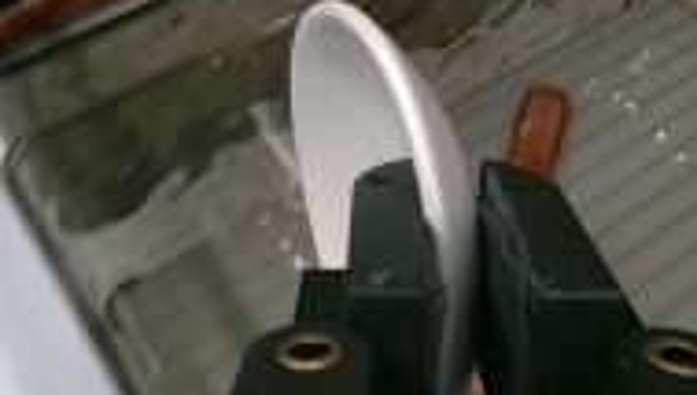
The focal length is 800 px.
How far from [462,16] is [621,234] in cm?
8.5

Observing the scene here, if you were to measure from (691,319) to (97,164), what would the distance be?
0.573 feet

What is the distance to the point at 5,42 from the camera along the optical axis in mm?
292

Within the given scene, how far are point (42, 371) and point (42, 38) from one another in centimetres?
12.9

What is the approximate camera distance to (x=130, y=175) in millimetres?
216

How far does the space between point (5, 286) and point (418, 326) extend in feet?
0.69

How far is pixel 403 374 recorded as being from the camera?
2.91 inches

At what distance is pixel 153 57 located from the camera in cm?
21.6

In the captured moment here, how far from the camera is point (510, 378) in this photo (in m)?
0.08

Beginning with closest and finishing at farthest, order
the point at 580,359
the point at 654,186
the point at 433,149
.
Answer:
1. the point at 580,359
2. the point at 433,149
3. the point at 654,186

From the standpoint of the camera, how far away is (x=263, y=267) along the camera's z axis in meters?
0.25

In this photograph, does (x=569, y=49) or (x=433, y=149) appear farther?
(x=569, y=49)

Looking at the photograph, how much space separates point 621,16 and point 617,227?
0.10 metres

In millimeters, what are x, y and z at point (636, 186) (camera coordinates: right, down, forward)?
(95, -4, 262)

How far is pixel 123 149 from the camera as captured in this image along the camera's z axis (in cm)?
20.8

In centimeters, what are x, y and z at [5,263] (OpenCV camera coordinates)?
(-10.7, 2.1, 25.5)

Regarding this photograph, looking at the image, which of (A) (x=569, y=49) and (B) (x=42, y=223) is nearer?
(B) (x=42, y=223)

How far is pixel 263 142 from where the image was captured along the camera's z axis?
0.24m

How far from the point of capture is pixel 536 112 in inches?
10.64

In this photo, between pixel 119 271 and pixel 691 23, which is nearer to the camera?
pixel 119 271

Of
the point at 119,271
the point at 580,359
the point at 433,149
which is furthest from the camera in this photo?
the point at 119,271

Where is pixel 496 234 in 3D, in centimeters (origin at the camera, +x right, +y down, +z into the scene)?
(1.6, 0.4, 8.8)

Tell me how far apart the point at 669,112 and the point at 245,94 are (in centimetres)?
15.3
